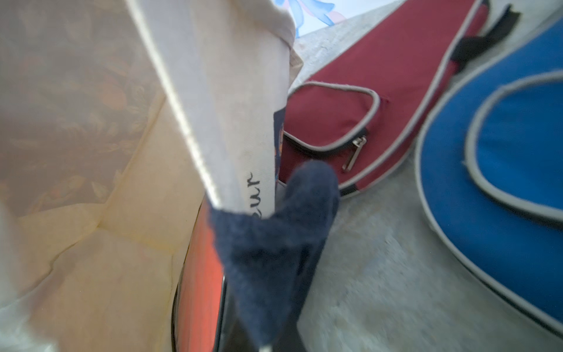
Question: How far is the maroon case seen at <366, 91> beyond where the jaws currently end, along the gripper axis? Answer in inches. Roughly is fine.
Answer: approximately 5 in

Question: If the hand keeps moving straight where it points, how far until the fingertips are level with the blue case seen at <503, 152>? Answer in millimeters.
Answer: approximately 41 mm

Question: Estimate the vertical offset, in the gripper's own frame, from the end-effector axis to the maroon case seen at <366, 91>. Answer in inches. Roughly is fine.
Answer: up: 3 in

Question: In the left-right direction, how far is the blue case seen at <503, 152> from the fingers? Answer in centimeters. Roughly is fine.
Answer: right: 13 cm

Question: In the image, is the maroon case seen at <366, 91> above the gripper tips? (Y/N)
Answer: Y

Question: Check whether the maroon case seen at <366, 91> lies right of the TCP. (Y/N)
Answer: Y

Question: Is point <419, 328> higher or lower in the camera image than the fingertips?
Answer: lower

